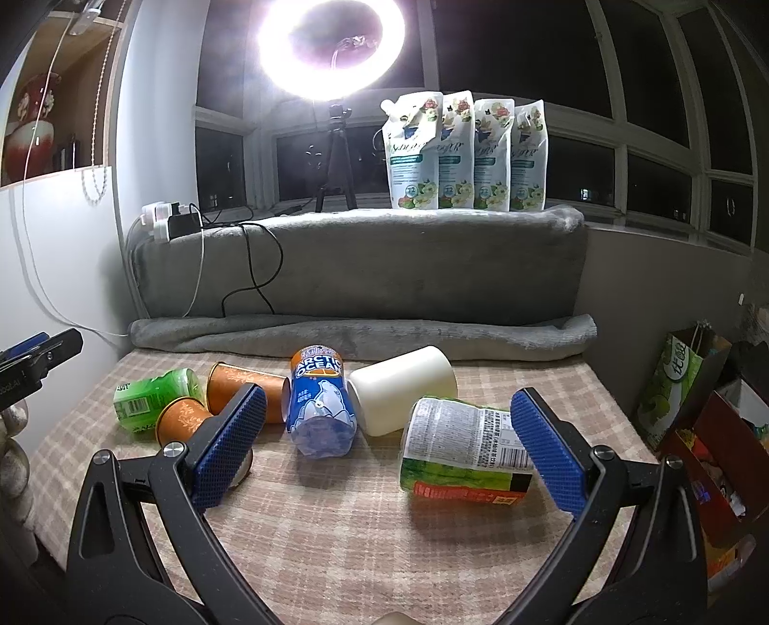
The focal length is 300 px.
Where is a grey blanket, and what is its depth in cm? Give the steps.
Position in the image: (249, 335)
Opposite edges: (363, 319), (363, 360)
Span in the image = 360 - 319 = 41 px
True span ≈ 5.7 cm
Distance from the camera = focal length · true span / span in the image = 300 · 5.7 / 41 = 41.7 cm
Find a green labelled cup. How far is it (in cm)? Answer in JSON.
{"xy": [140, 402], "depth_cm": 24.0}
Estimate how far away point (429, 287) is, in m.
0.419
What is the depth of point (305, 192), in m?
1.171
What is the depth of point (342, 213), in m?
0.422
